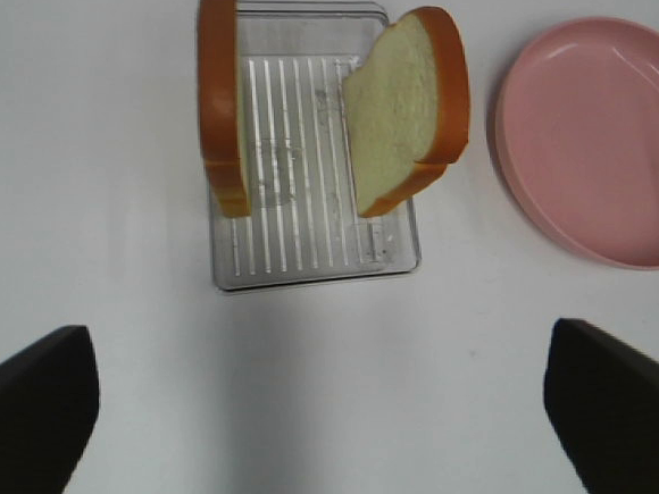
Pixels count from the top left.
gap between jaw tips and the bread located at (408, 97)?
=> about 229 mm
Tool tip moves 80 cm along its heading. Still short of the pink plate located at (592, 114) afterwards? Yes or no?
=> no
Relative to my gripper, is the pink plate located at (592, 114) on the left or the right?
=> right
